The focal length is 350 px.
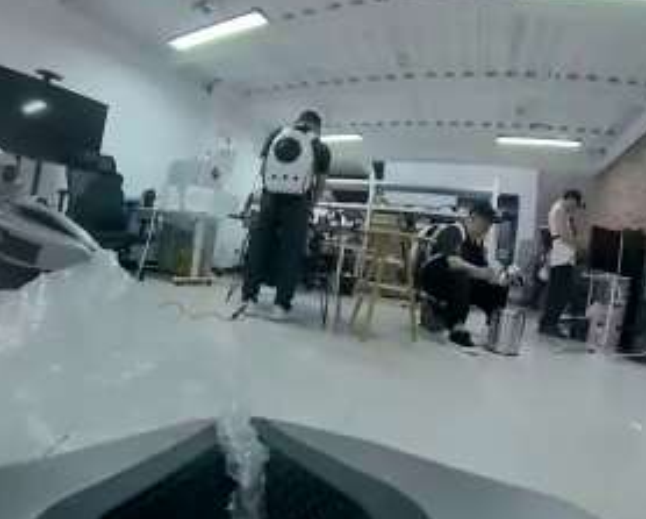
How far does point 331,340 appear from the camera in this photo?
2101mm

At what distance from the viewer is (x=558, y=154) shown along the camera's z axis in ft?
15.67

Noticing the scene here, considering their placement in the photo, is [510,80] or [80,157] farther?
[510,80]

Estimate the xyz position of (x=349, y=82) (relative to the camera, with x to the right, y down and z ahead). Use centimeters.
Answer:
(42.1, -237.5, 452.3)

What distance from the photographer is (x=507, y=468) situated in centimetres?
86.9

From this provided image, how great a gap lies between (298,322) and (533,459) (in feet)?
5.88

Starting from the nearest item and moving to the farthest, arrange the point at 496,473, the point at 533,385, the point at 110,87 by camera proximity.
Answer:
the point at 496,473
the point at 533,385
the point at 110,87

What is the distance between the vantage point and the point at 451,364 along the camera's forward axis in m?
1.97

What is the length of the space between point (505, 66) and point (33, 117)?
4.81m

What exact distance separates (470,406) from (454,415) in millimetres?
158

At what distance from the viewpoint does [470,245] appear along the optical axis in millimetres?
2768

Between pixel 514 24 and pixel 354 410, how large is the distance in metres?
3.66

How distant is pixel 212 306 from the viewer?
2542 millimetres

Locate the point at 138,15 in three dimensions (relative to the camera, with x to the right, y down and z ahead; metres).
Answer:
(-1.896, -2.704, 3.011)

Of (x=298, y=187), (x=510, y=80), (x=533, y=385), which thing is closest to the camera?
(x=533, y=385)

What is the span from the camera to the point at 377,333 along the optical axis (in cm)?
253.9

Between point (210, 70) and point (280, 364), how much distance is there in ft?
14.74

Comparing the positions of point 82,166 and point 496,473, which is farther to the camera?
point 82,166

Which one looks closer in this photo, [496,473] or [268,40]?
[496,473]

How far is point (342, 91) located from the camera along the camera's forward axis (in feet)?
15.05

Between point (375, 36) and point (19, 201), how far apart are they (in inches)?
159.60

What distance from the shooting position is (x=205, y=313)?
2.24 meters

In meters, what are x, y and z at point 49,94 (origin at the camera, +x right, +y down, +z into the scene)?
(-2.302, -1.468, 2.292)
